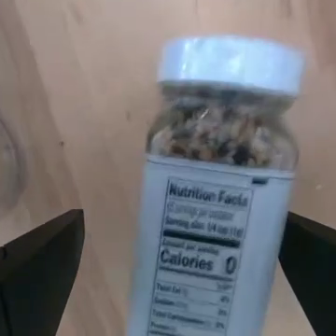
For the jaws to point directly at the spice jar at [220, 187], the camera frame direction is up.
